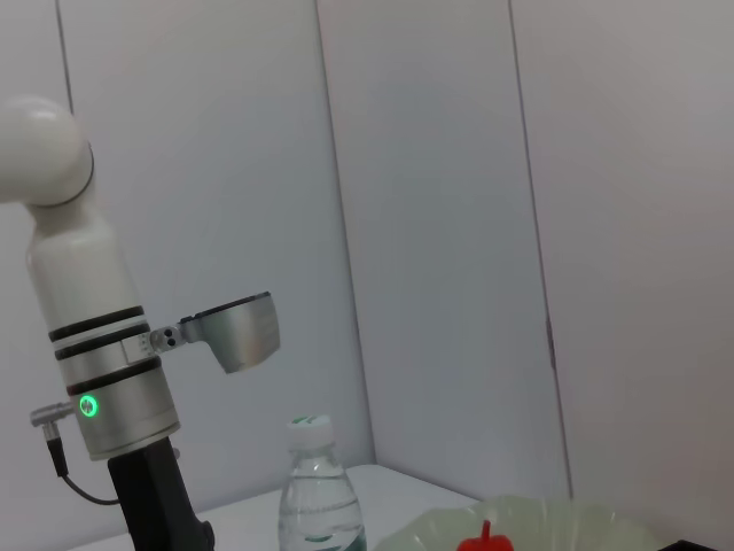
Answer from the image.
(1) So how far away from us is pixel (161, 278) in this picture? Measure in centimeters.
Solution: Maybe 89.0 cm.
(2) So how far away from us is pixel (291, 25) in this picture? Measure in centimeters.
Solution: Maybe 100.2 cm.
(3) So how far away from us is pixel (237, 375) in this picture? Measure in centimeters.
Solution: Maybe 93.9 cm.
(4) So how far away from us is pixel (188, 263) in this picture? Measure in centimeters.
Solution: Maybe 90.9 cm.
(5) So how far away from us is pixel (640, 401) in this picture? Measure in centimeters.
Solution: Maybe 59.4 cm.
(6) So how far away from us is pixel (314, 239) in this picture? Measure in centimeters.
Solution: Maybe 100.9 cm.
